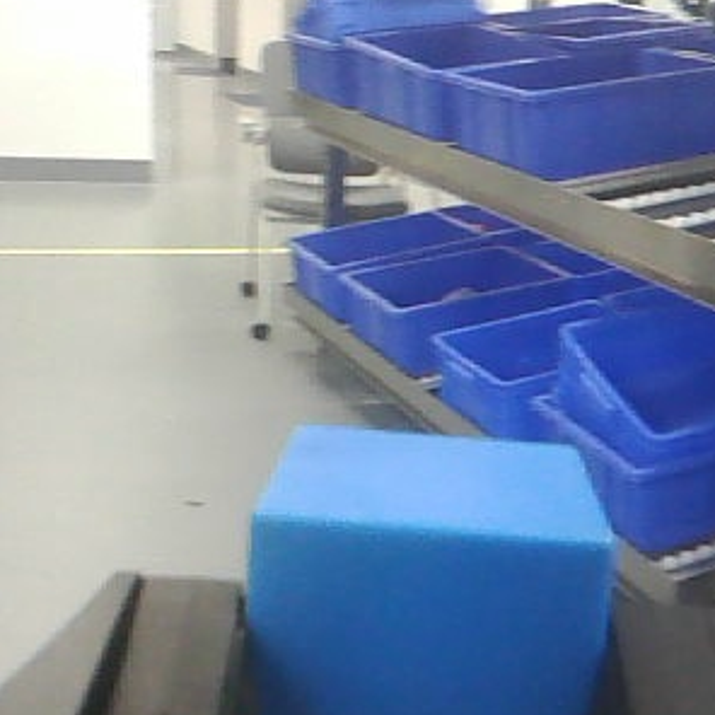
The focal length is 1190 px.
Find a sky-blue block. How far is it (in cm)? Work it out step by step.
Position in the image: (423, 631)
Edges: (252, 630), (601, 659)
Span in the image = √((601 − 252)² + (659 − 630)²) = 350 px
True span ≈ 3.1 cm
Depth = focal length × true span ÷ span in the image = 1190 × 3.1 ÷ 350 = 10.5 cm
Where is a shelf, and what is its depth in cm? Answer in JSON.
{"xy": [665, 233], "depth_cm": 177.4}
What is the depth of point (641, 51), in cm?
233.1
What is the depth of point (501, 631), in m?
0.105
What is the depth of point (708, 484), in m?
1.854
